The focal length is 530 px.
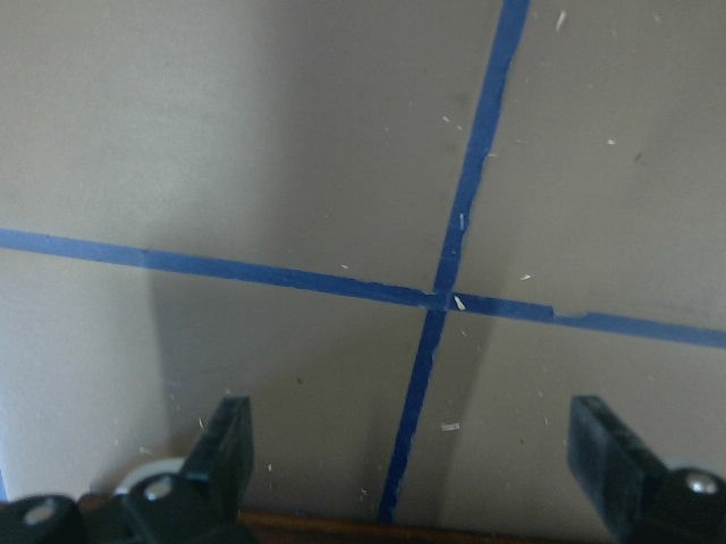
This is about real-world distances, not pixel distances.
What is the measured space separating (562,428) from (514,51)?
0.194 m

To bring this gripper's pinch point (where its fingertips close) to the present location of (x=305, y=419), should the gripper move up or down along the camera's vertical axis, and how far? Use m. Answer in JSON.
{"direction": "down", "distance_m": 0.043}

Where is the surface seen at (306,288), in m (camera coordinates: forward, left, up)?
(0.252, 0.031, -0.009)

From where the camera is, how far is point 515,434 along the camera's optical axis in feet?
0.942

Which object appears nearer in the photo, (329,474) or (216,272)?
(216,272)

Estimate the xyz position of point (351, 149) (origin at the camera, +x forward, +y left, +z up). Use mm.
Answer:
(221, 9, 51)

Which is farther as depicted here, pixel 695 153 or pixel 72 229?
pixel 72 229

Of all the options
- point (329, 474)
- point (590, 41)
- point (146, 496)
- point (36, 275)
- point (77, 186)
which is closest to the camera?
point (146, 496)

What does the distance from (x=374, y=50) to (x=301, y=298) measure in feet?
0.380

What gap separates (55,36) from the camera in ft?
0.676

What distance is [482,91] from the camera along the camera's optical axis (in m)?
0.209

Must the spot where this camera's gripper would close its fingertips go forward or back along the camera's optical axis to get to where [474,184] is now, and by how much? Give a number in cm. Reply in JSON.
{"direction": "forward", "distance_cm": 6.7}

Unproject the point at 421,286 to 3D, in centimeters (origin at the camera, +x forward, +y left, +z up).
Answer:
(24.9, -2.3, -0.7)

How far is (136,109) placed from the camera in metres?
0.217

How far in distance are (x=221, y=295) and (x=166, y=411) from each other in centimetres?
8.4

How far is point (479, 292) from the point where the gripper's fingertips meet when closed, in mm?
102

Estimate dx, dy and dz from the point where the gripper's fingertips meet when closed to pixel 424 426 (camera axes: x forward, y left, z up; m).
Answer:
(0.128, -0.017, -0.046)

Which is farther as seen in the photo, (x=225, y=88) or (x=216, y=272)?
(x=216, y=272)

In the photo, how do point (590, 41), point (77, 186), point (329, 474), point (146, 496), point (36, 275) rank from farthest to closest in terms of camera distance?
1. point (329, 474)
2. point (36, 275)
3. point (77, 186)
4. point (590, 41)
5. point (146, 496)

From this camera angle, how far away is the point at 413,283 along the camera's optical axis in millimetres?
249

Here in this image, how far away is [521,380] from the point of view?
27.1 cm

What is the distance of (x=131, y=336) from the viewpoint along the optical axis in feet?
0.878

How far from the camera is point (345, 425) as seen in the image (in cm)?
28.8

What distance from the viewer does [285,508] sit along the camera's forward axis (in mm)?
318

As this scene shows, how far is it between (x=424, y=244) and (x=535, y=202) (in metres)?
0.051

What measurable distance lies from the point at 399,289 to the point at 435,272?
1.9 centimetres

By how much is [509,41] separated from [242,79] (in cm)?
10.5
